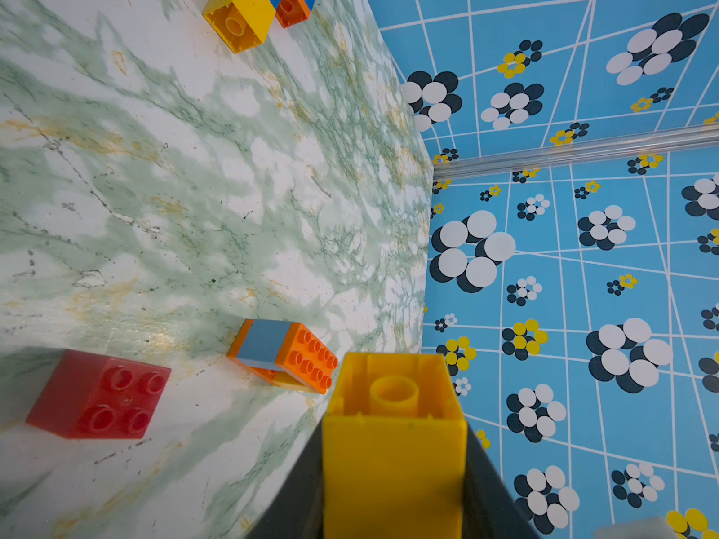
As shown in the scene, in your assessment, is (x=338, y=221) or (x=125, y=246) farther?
(x=338, y=221)

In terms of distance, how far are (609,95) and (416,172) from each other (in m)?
0.450

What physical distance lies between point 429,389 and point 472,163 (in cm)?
89.9

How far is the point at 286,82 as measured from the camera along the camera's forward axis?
0.313 meters

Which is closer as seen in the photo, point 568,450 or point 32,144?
point 32,144

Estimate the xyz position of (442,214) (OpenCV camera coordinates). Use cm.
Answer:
(25.9, -16.1, 89.7)

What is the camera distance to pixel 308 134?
1.139 ft

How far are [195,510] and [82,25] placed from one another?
29.2cm

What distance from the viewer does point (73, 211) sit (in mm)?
172

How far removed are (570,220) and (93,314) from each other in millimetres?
884

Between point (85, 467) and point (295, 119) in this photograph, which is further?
point (295, 119)

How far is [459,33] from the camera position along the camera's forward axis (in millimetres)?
543

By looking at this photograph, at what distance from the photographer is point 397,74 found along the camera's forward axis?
0.603m

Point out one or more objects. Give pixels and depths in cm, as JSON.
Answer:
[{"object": "loose red brick", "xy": [96, 397], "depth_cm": 15.2}, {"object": "yellow lego brick", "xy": [392, 434], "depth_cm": 6.9}]

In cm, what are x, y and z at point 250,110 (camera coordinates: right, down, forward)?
(-9.6, -13.5, 27.4)

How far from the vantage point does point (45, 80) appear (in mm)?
161

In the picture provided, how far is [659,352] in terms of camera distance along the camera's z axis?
1.874 ft

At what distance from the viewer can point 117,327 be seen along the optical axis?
190mm
